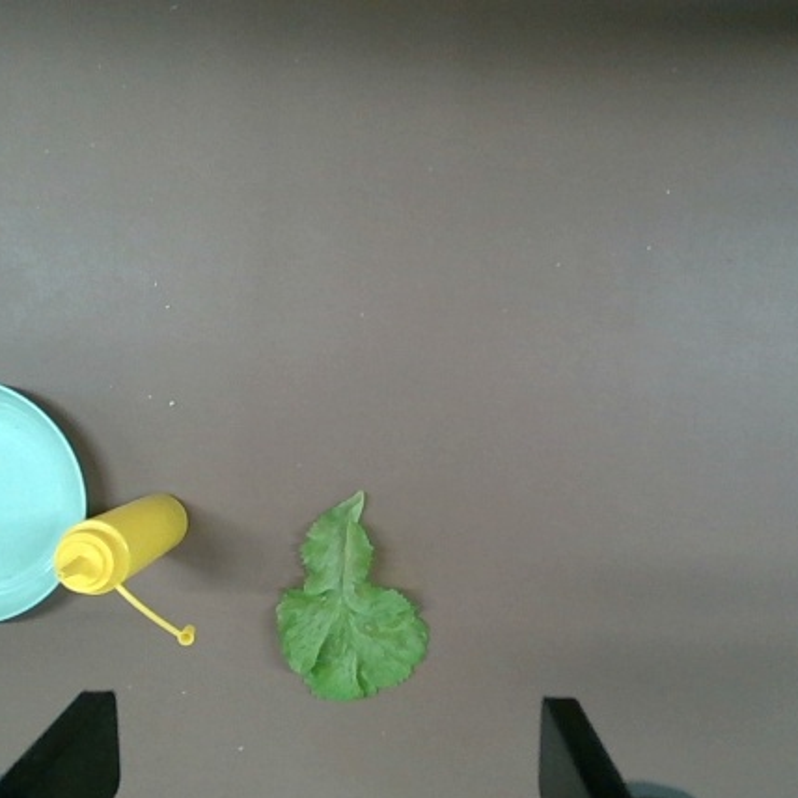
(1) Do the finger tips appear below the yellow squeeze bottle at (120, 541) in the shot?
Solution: Yes
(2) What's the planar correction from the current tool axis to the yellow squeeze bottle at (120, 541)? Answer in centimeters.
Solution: Left by 15.2 cm and down by 3.1 cm
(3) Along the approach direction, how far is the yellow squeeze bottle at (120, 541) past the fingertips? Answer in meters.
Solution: 0.289 m
